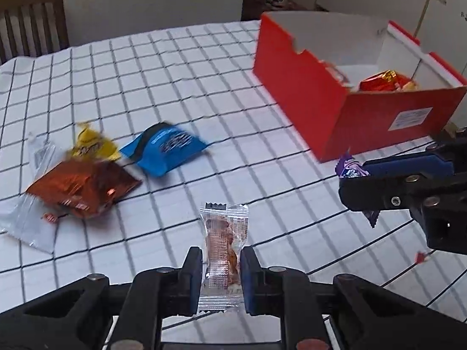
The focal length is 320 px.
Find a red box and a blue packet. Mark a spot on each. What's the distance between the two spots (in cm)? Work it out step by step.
Red box: pixel (300, 56), depth ≈ 35.0 cm
Blue packet: pixel (164, 146), depth ≈ 32.3 cm
Gap in the image plane ≈ 19.0 cm
Depth gap = 35.0 - 32.3 = 2.7 cm
Straight-line distance = sqrt(gap in the image plane^2 + depth gap^2) = sqrt(19.0^2 + 2.7^2) = 19.2 cm
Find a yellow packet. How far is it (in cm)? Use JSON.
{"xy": [91, 144], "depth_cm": 32.8}
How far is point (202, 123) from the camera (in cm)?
39.8
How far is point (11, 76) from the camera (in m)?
0.443
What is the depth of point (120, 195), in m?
0.310
